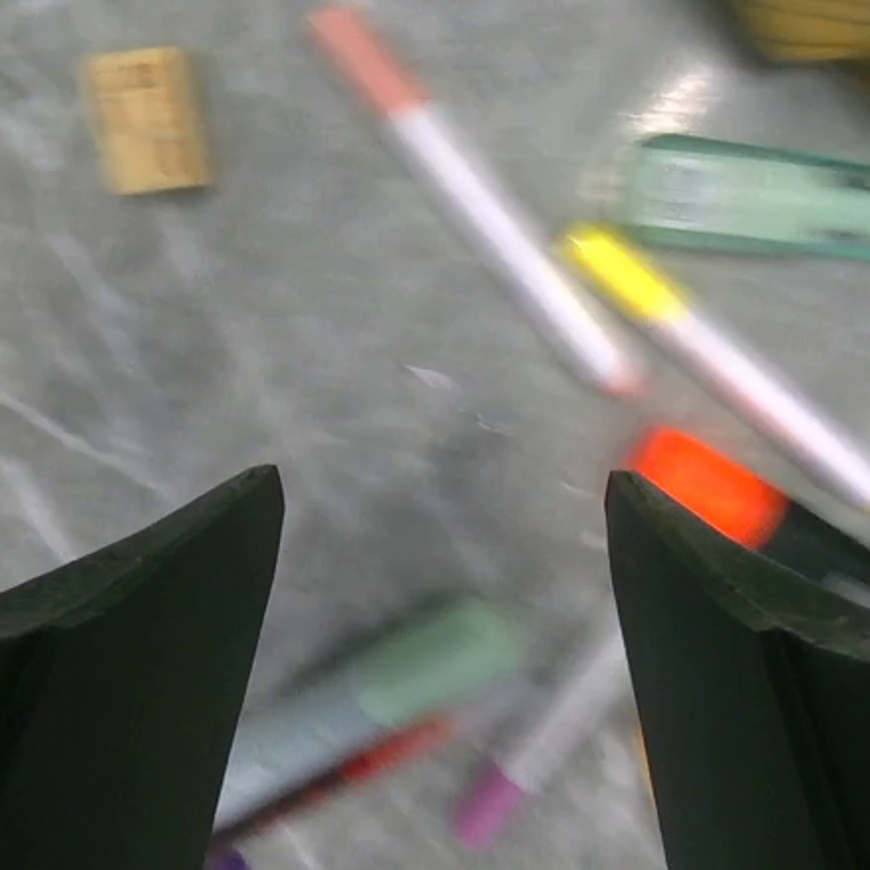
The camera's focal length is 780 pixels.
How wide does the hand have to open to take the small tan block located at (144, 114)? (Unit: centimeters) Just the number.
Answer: 2.6
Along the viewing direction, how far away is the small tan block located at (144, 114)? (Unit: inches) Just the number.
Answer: 7.5
